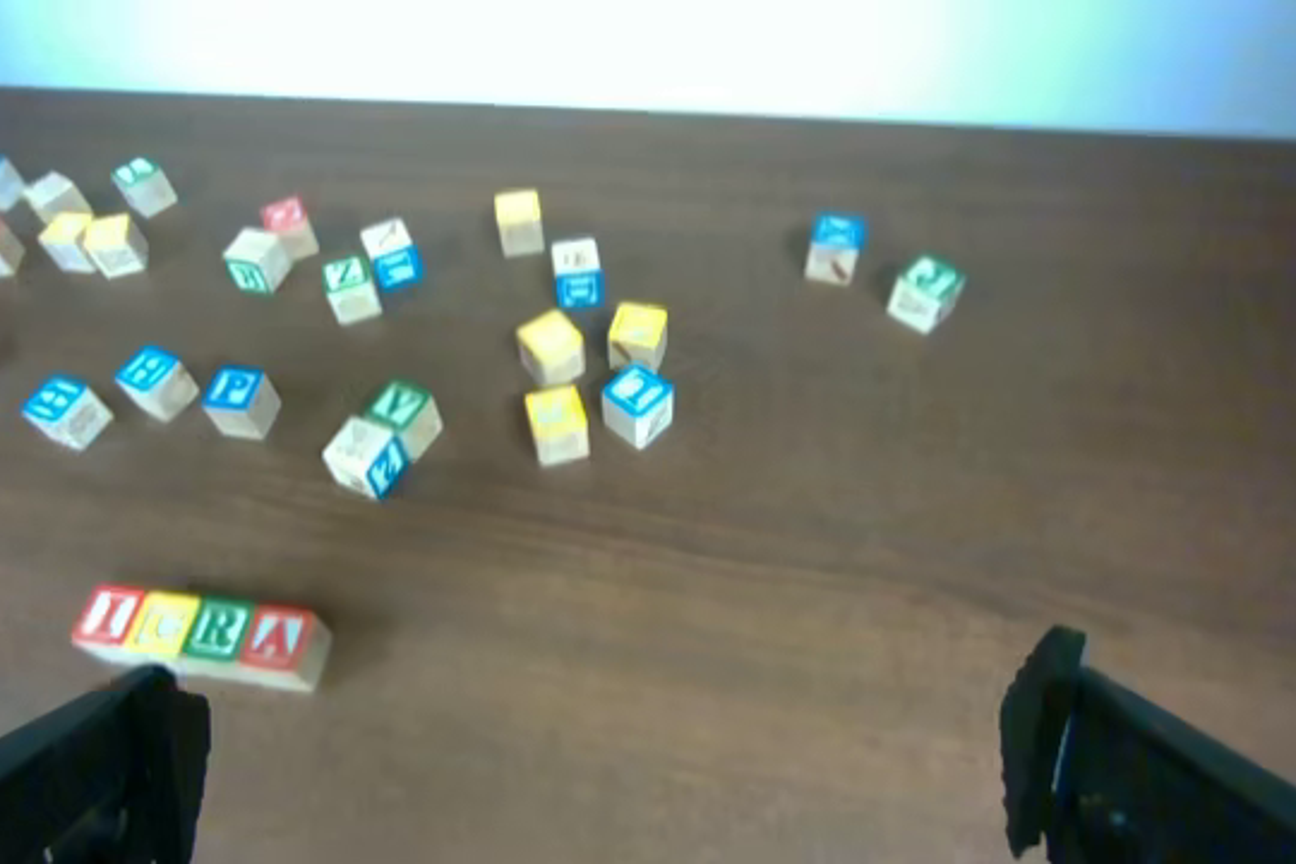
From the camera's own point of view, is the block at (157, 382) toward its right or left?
left
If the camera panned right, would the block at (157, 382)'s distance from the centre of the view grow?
yes
